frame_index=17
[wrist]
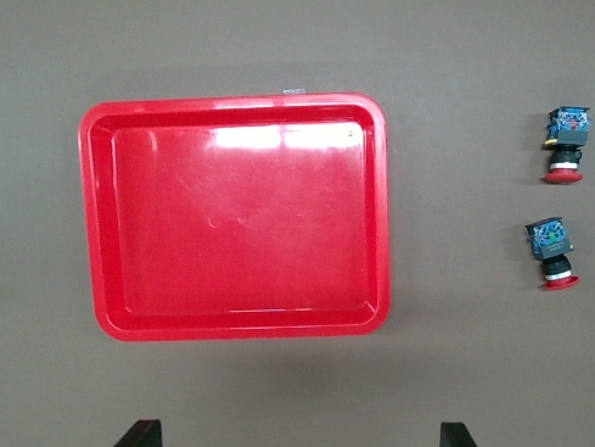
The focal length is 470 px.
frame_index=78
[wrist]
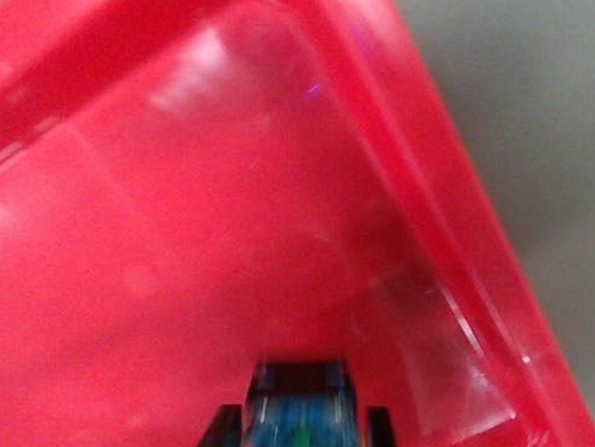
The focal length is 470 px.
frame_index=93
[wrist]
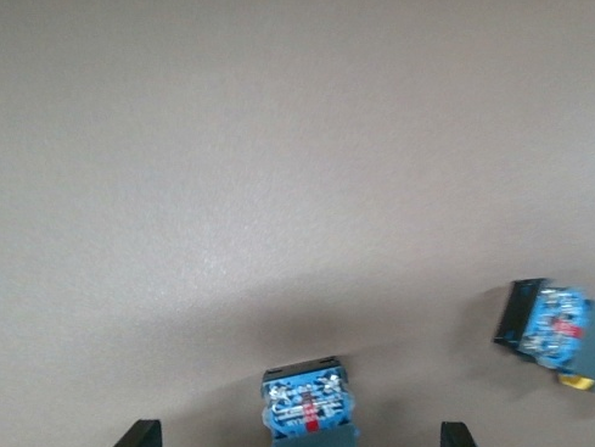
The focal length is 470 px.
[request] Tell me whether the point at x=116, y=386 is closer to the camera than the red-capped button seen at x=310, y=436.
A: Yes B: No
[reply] B
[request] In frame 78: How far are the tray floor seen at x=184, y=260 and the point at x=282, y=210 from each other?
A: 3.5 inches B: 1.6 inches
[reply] B
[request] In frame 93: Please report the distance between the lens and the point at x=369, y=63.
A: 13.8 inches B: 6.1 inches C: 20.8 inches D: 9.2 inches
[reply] D
